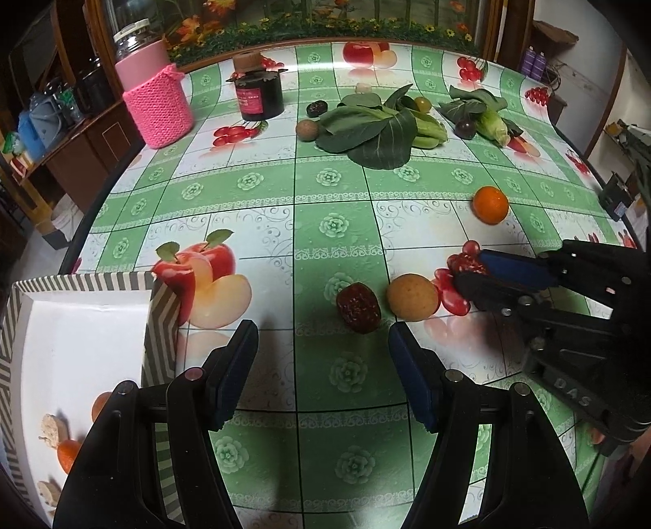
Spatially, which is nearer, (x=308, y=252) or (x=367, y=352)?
(x=367, y=352)

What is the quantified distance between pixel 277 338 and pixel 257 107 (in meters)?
0.261

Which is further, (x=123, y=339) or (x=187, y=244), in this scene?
(x=187, y=244)

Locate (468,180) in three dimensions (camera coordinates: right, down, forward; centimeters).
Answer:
(13.6, -7.9, 19.6)

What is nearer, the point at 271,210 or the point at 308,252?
the point at 308,252

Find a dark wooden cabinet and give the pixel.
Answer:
(94, 134)

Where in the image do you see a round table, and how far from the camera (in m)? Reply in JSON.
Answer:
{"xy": [260, 191], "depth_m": 0.194}

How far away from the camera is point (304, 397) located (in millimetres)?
117

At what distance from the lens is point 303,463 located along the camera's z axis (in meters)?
0.098

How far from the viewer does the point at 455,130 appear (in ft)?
0.785

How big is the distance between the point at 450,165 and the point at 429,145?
1.15 inches

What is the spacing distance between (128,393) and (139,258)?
0.481 ft

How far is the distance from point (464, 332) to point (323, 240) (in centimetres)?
10.8

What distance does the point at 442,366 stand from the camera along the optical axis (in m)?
0.080

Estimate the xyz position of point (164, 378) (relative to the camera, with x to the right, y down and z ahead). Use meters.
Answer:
(-0.088, 0.063, 0.109)

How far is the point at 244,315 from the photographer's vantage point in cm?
14.2

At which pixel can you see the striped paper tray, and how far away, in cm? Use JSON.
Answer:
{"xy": [160, 309], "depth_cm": 11.8}

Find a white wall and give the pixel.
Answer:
[586, 57]

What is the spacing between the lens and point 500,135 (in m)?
0.219

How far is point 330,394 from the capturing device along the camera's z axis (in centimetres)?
11.8

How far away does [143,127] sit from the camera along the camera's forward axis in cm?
22.4
